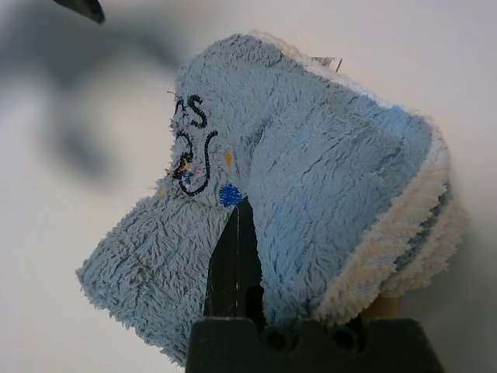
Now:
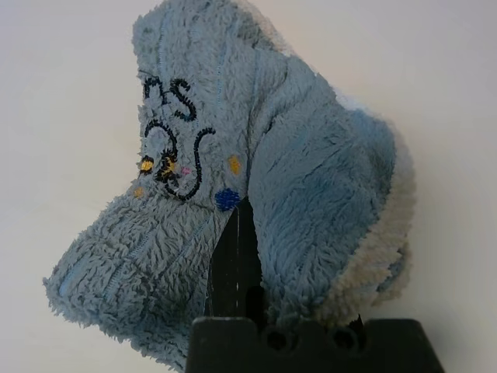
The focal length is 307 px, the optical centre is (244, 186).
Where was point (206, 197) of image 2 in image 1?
moved
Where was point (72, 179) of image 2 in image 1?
hidden
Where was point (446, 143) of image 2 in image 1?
out of view
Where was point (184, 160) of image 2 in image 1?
moved
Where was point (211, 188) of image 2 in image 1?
moved
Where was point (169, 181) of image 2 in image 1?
moved
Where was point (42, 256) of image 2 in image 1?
out of view
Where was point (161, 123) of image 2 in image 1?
moved
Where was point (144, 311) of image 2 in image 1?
moved
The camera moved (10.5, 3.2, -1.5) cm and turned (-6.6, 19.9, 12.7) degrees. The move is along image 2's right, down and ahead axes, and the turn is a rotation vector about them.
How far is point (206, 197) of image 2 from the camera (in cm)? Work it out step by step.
Same point in image 1: it moved, so can't triangulate
Depth ≈ 12.9 cm
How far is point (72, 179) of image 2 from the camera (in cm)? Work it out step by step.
Same point in image 1: hidden, so can't triangulate
Depth ≈ 14.3 cm
